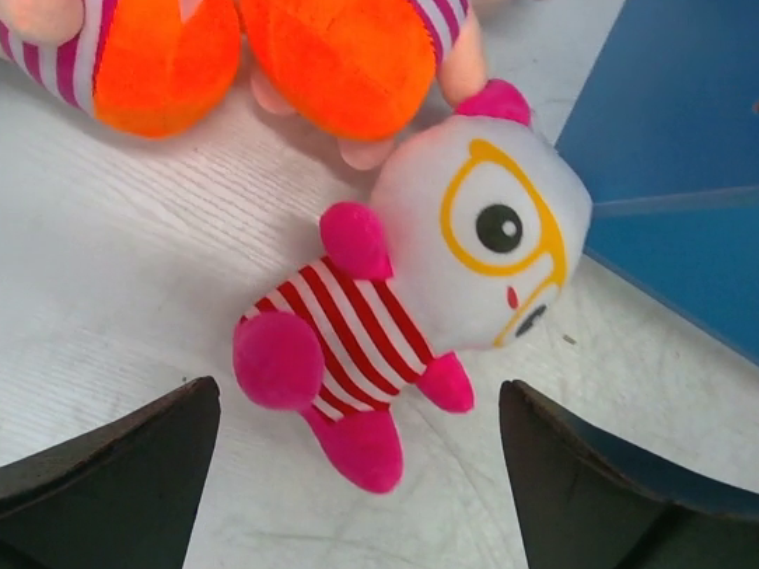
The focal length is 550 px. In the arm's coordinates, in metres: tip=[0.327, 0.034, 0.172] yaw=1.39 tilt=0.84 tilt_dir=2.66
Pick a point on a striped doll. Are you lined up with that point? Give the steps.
Striped doll: pixel (349, 55)
Spot straight below the gripper: (313, 356)
Offset right in the picture ≈ 0.015 m
Offset up in the picture ≈ 0.116 m
Picture right, in the arm's axes = (cos(yaw), sin(yaw)) = (cos(1.39), sin(1.39)) = (0.180, 0.984)
Picture up, in the arm's axes = (-sin(yaw), cos(yaw)) = (-0.984, 0.180)
Move = offset right · picture right + offset up · picture up = 0.015 · (0.180, 0.984) + 0.116 · (-0.984, 0.180) = (-0.111, 0.036) m
Target = tip + move = (0.327, 0.034) + (-0.111, 0.036) = (0.216, 0.070) m
Distance to move = √((-0.111)² + 0.036²) = 0.117 m
Lined up (within 0.02 m)? 0.117 ≥ 0.02, so no
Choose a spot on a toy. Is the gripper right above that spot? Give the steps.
Toy: pixel (464, 243)
Spot straight below the gripper: (313, 356)
Offset right in the picture ≈ 0.065 m
Offset up in the picture ≈ 0.044 m
Picture right, in the arm's axes = (cos(yaw), sin(yaw)) = (cos(1.39), sin(1.39)) = (0.180, 0.984)
Picture up, in the arm's axes = (-sin(yaw), cos(yaw)) = (-0.984, 0.180)
Move = offset right · picture right + offset up · picture up = 0.065 · (0.180, 0.984) + 0.044 · (-0.984, 0.180) = (-0.032, 0.072) m
Target = tip + move = (0.327, 0.034) + (-0.032, 0.072) = (0.295, 0.106) m
Distance to move = √((-0.032)² + 0.072²) = 0.079 m
Lined up (within 0.02 m)? 0.079 ≥ 0.02, so no
